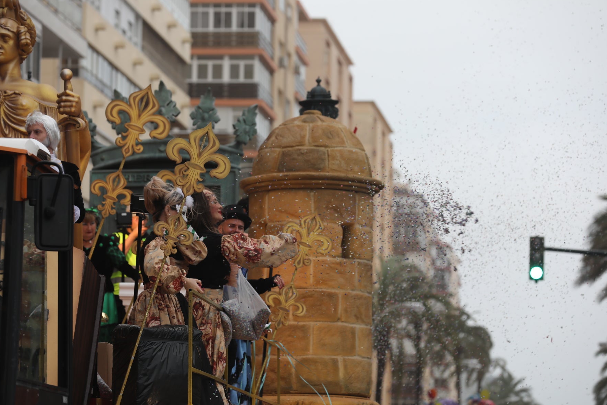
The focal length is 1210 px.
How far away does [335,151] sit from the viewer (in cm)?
1141

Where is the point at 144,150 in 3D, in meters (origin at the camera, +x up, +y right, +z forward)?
(0.63, -1.94, 14.73)

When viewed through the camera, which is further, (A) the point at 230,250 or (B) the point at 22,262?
(A) the point at 230,250

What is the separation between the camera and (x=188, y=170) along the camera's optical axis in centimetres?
758

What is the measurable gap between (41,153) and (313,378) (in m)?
5.01

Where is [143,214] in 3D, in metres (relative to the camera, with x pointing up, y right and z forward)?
(-0.08, -1.14, 8.63)

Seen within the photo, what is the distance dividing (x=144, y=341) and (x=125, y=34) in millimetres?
38318

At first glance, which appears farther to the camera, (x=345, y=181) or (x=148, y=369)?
(x=345, y=181)

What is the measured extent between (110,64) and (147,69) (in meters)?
4.21

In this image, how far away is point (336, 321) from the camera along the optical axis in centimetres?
1103

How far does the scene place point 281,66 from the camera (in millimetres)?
67015

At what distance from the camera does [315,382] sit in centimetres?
1086

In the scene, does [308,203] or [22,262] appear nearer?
[22,262]

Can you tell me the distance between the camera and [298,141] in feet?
37.6

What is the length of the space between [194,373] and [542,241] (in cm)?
1373

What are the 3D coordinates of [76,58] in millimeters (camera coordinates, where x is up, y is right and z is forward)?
(4562, -7205, 38375)

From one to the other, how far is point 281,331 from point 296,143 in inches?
70.9

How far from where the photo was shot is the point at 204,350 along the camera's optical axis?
24.7 ft

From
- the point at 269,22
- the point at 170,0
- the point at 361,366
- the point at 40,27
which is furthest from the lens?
the point at 269,22

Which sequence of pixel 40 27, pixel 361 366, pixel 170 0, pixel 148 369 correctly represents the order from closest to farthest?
1. pixel 148 369
2. pixel 361 366
3. pixel 40 27
4. pixel 170 0

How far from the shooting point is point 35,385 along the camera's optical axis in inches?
242

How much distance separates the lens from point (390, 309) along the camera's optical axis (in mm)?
27396

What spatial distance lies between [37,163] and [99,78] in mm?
35364
